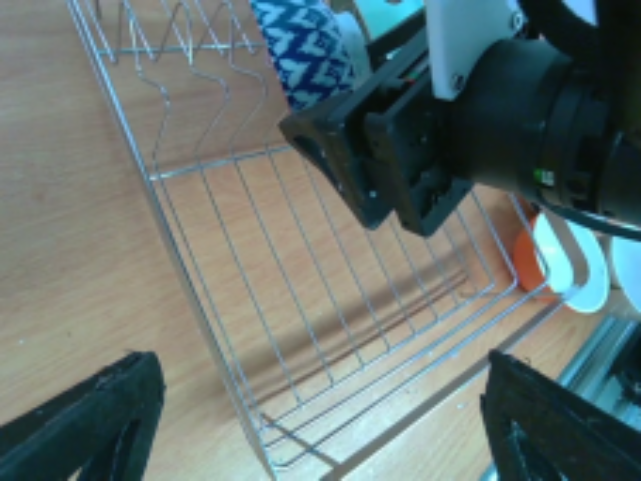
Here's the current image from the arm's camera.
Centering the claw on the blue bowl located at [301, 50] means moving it 12mm left and 71mm up.
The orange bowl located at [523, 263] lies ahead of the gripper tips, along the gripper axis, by 305mm.
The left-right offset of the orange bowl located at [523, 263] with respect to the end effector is 220mm right.
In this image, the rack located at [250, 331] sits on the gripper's left.
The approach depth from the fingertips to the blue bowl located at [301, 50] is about 155mm.
